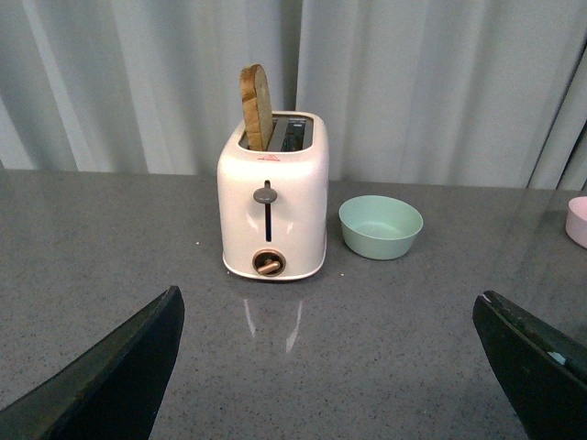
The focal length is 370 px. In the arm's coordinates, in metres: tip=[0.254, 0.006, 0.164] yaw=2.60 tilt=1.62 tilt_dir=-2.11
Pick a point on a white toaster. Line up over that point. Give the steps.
White toaster: at (271, 190)
Where the gripper would land: below the picture
Gap right in the picture ≈ -0.027 m
Gap up in the picture ≈ 0.270 m
Picture right, in the arm's axes = (cos(yaw), sin(yaw)) = (cos(2.60), sin(2.60)) = (-0.857, 0.516)
Picture up, in the arm's axes = (-sin(yaw), cos(yaw)) = (-0.516, -0.857)
Move = gap right * picture right + gap up * picture up = -0.027 * (-0.857, 0.516) + 0.270 * (-0.516, -0.857) = (-0.116, -0.245) m
New position = tip + move = (0.254, 0.006) + (-0.116, -0.245) = (0.138, -0.239) m
Distance to move = sqrt((-0.116)^2 + (-0.245)^2) = 0.271 m
Lined up before the move (within 0.02 m)? 0.271 >= 0.02, so no
